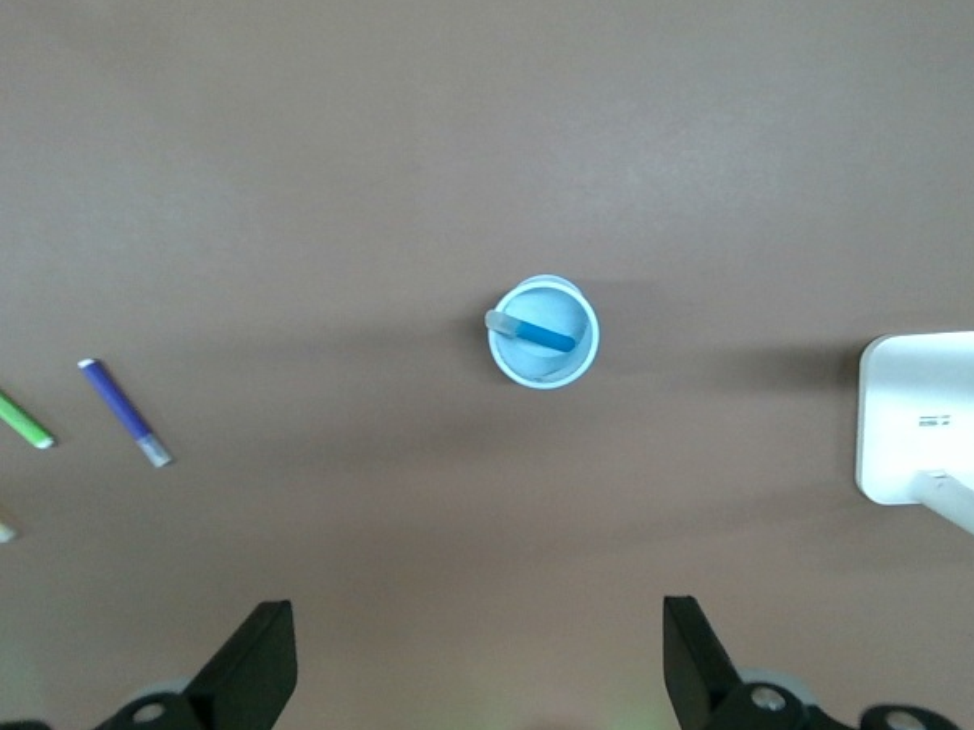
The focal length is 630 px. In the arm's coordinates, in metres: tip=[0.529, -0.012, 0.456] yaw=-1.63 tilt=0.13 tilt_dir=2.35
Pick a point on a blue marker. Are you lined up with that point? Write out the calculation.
Blue marker: pixel (540, 333)
Going straight down, the gripper lands at: (543, 348)
Gap right in the image ~ -0.003 m
Gap up in the image ~ 0.017 m
Image right, in the arm's axes = (cos(yaw), sin(yaw)) = (cos(-1.63), sin(-1.63)) = (-0.059, -0.998)
Image up, in the arm's axes = (-sin(yaw), cos(yaw)) = (0.998, -0.059)
Move = gap right * image right + gap up * image up = -0.003 * (-0.059, -0.998) + 0.017 * (0.998, -0.059) = (0.017, 0.002) m
New position = tip + move = (0.529, -0.012) + (0.017, 0.002) = (0.546, -0.010) m
Distance to move = sqrt(0.017**2 + 0.002**2) = 0.017 m
Lined up (within 0.02 m)? 0.017 < 0.02, so yes
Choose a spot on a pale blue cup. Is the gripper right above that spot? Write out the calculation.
Pale blue cup: pixel (570, 360)
Going straight down, the gripper lands at: (543, 348)
Gap right in the image ~ 0.025 m
Gap up in the image ~ -0.009 m
Image right, in the arm's axes = (cos(yaw), sin(yaw)) = (cos(-1.63), sin(-1.63)) = (-0.059, -0.998)
Image up, in the arm's axes = (-sin(yaw), cos(yaw)) = (0.998, -0.059)
Move = gap right * image right + gap up * image up = 0.025 * (-0.059, -0.998) + (-0.009) * (0.998, -0.059) = (-0.010, -0.024) m
New position = tip + move = (0.529, -0.012) + (-0.010, -0.024) = (0.519, -0.036) m
Distance to move = sqrt((-0.010)**2 + (-0.024)**2) = 0.026 m
Lined up (within 0.02 m)? 0.026 >= 0.02, so no
